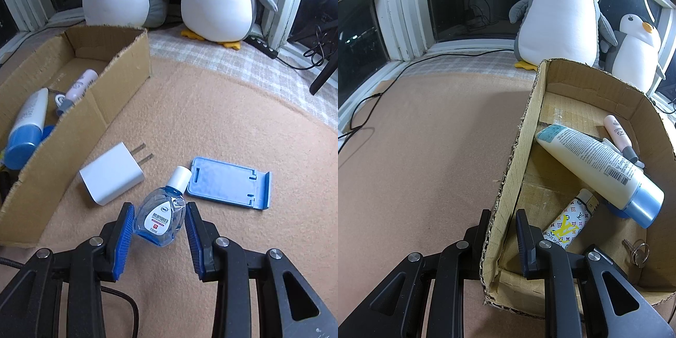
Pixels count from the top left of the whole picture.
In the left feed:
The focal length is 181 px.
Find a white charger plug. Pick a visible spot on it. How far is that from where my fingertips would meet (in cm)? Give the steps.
Where the fingertips would meet: at (160, 210), depth ≈ 12.9 cm
White charger plug: at (111, 180), depth ≈ 14.1 cm
Ahead = object depth - fingertip depth = 14.1 - 12.9 = 1.2 cm
Right of the fingertips ≈ -3.9 cm
Down from the fingertips ≈ -2.1 cm
Straight-line distance = √(ahead² + right² + down²) = √(1.2² + (-3.9)² + (-2.1)²) = 4.6 cm
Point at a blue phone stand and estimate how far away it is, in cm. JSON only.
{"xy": [231, 183], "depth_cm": 15.1}
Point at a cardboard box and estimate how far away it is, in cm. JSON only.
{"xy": [111, 95], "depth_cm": 15.8}
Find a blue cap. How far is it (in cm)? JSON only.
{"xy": [23, 143], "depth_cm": 12.4}
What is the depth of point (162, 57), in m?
0.235
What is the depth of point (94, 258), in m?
0.068
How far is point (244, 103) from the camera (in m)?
0.191
